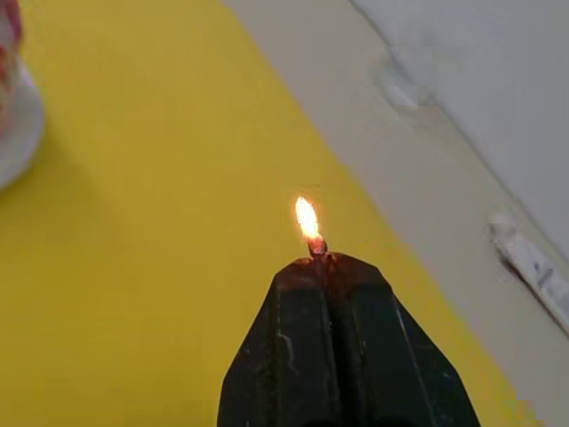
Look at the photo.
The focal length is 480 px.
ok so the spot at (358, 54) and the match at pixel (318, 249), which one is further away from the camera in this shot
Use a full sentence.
From the camera's viewpoint, the farther of the spot at (358, 54) and the match at pixel (318, 249) is the spot at (358, 54).
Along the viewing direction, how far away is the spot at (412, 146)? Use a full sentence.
The camera is separated from the spot at (412, 146) by 495 mm.
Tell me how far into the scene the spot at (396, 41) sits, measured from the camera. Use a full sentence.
The camera sees the spot at (396, 41) at a depth of 593 mm.
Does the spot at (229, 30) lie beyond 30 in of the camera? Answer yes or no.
no
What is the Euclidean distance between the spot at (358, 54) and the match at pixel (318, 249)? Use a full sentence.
The actual distance between the spot at (358, 54) and the match at pixel (318, 249) is close to 485 mm.
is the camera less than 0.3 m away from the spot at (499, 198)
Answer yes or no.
no
